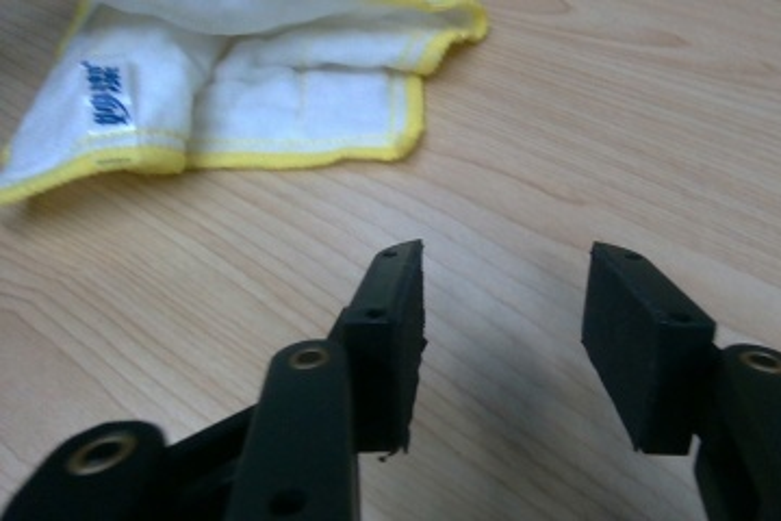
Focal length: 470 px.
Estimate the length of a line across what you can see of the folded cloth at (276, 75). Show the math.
Real span ≈ 13.2 cm
Opposite edges: (30, 104), (442, 56)
Span in the image = √((442 − 30)² + (104 − 56)²) = 415 px
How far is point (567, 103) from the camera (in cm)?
17.2
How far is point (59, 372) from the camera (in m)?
0.128
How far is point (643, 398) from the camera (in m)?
0.075
